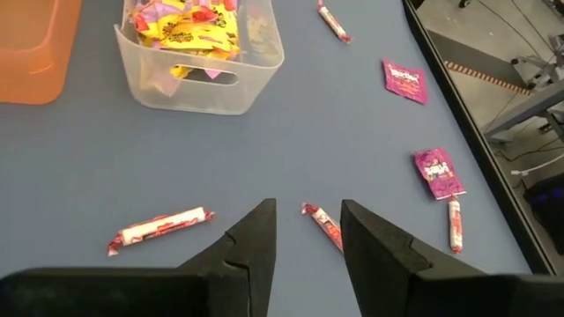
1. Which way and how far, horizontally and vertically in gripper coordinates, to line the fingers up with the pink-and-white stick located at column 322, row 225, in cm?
2.9 cm right and 10.7 cm down.
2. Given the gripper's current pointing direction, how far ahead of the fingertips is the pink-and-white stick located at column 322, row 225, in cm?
15.0 cm.
